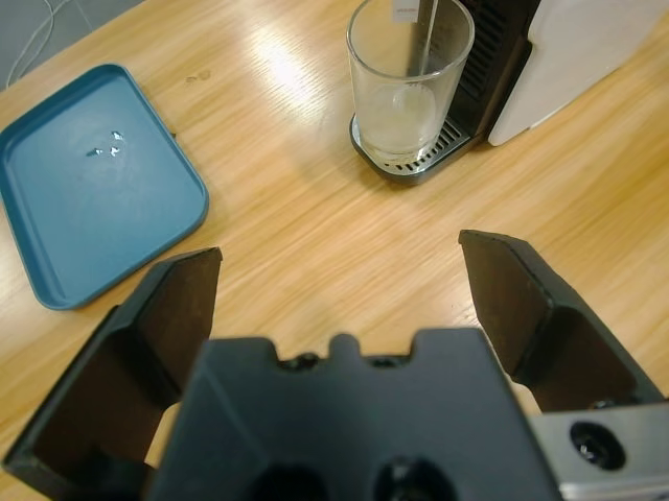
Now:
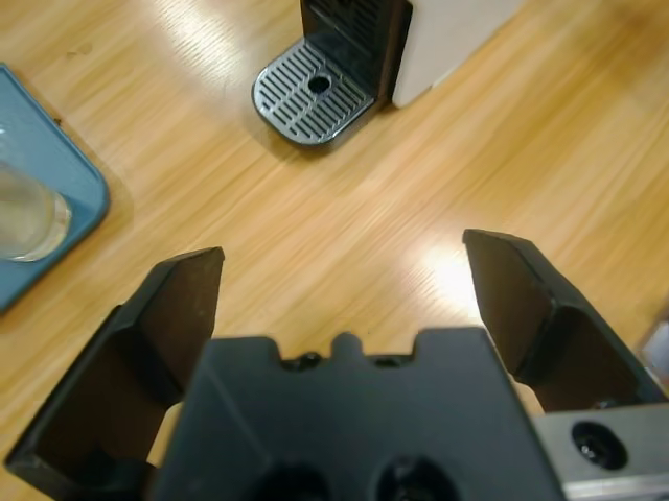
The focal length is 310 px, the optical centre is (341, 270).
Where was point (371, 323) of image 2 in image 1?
hidden
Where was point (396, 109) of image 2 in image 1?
[490, 147]
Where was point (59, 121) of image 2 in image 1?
[174, 135]
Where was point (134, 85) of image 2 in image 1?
[243, 110]
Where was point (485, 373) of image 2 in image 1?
on the gripper
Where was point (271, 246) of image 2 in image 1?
[347, 270]
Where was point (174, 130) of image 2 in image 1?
[272, 153]
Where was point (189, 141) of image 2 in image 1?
[284, 164]
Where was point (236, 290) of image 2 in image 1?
[308, 309]
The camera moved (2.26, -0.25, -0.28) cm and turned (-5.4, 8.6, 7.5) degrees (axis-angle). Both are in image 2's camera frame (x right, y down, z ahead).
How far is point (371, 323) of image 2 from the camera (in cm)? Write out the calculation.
In image 1: hidden, so can't triangulate
Depth by eye ≈ 24.0 cm
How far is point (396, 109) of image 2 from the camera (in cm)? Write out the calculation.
In image 1: (490, 147)
Lens distortion: small
With the camera's turn undone = (490, 147) rotated by (5.4, -8.6, -7.5) degrees = (423, 104)
Disparity in x = 423 - 396 = 27 px
Pixels from centre = 423 - 341 = 82 px
Depth = (focal length · move right - pixels from centre · move ahead) / disparity = (310 · 2.26 - 82 · (-0.28)) / 27 = (700.6 - (-22.96)) / 27 = 723.56 / 27 = 26.8 cm
